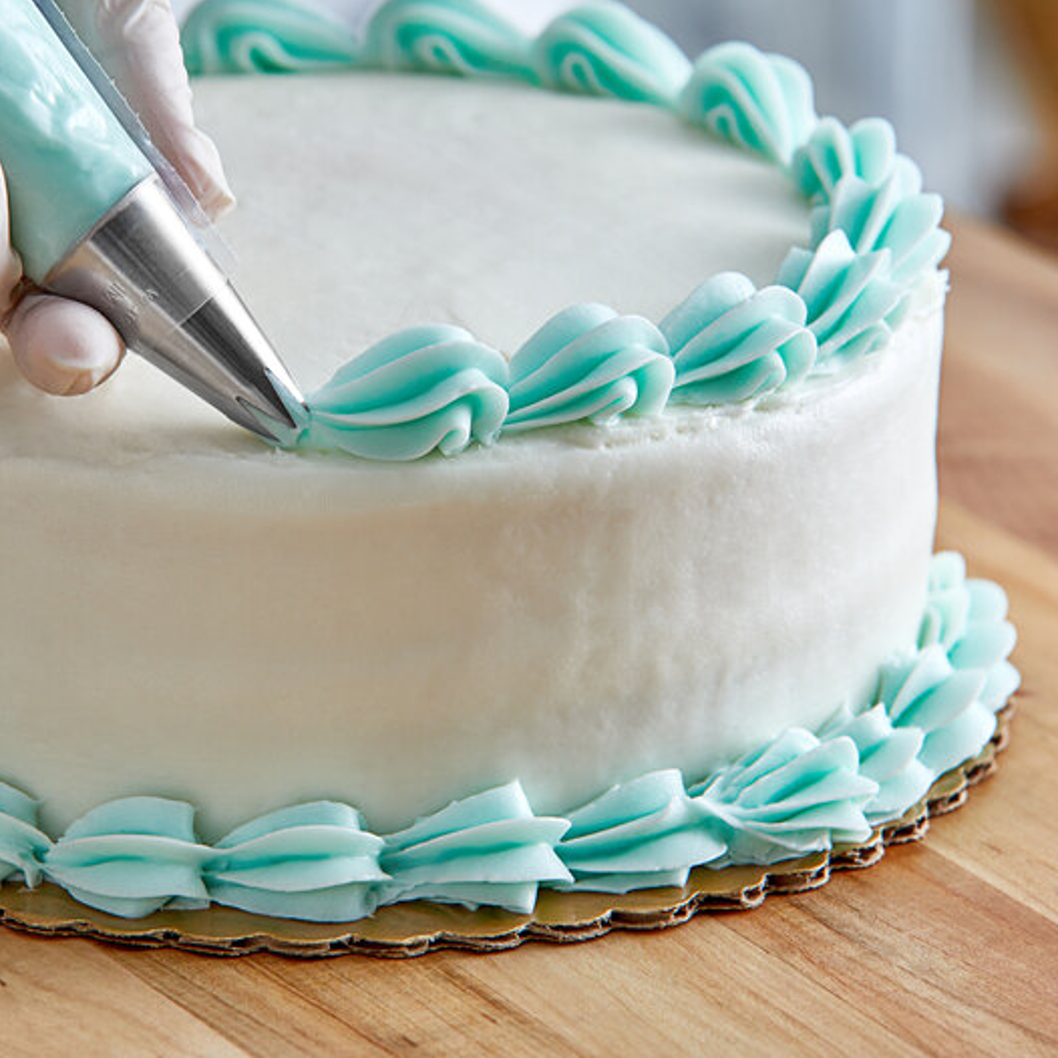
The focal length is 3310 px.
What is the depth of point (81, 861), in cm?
60.1
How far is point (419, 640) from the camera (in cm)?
59.0
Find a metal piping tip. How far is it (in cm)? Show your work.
Position in the image: (182, 312)
Endpoints: (99, 224), (298, 439)
Apparent size = √((298 − 99)² + (439 − 224)²) = 293 px
True size ≈ 5.2 cm
Depth = focal length × true size / apparent size = 3310 × 5.2 / 293 = 58.7 cm
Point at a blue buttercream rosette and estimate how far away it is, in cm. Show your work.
Position in the image: (413, 397)
Endpoints: (310, 421), (507, 375)
Apparent size = √((507 − 310)² + (421 − 375)²) = 202 px
True size ≈ 3.6 cm
Depth = focal length × true size / apparent size = 3310 × 3.6 / 202 = 59.0 cm
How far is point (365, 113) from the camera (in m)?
0.75
